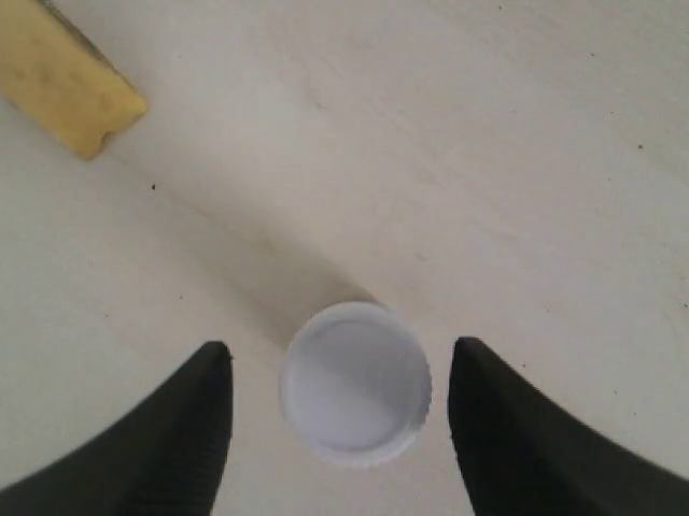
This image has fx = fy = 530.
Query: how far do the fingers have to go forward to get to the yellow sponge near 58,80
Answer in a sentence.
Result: Projected onto the approach axis, the distance from the fingertips to the yellow sponge near 58,80 comes to 0.099 metres.
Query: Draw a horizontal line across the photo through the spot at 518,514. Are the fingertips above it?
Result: Yes.
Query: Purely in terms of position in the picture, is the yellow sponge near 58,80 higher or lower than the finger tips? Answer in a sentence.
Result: In the picture, the yellow sponge near 58,80 appears higher than the finger tips.
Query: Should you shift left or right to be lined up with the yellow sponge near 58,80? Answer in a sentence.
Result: With the gripper as reference, the yellow sponge near 58,80 sits to the left.
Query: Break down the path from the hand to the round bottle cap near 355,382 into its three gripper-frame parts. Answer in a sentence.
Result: Expressed in the hand's own frame, the displacement to the round bottle cap near 355,382 is 0.004 metres to the right, 0.003 metres down and 0.002 metres forward.
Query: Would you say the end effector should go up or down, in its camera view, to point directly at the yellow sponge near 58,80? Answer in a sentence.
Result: In the gripper's camera frame, the direction toward the yellow sponge near 58,80 is up.
